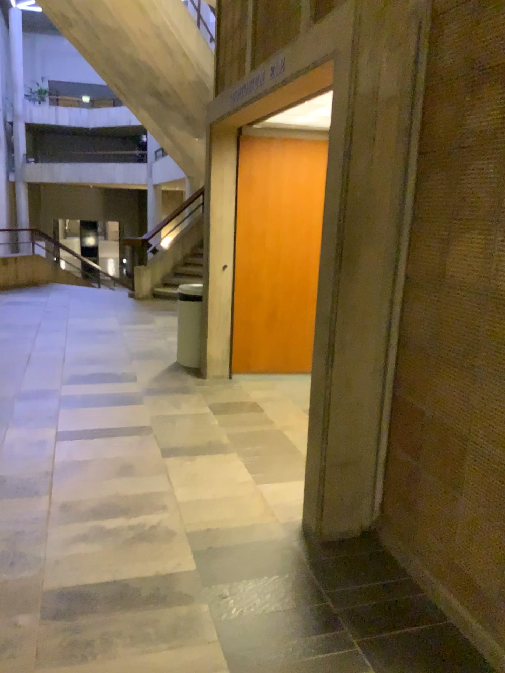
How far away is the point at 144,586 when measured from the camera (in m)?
2.14

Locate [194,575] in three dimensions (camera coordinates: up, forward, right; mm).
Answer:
(-978, 2225, -225)

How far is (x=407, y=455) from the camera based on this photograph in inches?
94.6

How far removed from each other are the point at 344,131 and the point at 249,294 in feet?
8.71

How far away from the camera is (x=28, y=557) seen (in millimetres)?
2273

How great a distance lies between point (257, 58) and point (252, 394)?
245 cm

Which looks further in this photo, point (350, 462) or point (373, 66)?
point (350, 462)

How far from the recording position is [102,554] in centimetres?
232

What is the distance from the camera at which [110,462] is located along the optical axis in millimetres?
3129

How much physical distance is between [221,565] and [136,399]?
1998mm

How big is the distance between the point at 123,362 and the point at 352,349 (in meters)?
3.00

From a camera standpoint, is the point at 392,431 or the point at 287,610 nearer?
the point at 287,610

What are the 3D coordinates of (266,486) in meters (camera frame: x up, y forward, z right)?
(-0.83, 2.98, 0.08)

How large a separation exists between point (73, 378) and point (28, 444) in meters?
1.22

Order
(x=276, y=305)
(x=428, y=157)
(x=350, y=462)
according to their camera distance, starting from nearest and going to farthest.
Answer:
(x=428, y=157)
(x=350, y=462)
(x=276, y=305)

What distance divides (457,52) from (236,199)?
2.67 meters

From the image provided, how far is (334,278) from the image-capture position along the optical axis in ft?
7.56

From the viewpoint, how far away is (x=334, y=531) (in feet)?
8.34

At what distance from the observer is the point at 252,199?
15.0ft

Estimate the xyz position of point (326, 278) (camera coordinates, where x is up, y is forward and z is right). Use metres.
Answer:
(0.21, 2.32, 0.31)

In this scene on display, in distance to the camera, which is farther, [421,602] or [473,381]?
[421,602]

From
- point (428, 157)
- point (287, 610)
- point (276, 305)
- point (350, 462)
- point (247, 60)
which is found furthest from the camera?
point (276, 305)

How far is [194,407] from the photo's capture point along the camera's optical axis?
13.2 feet
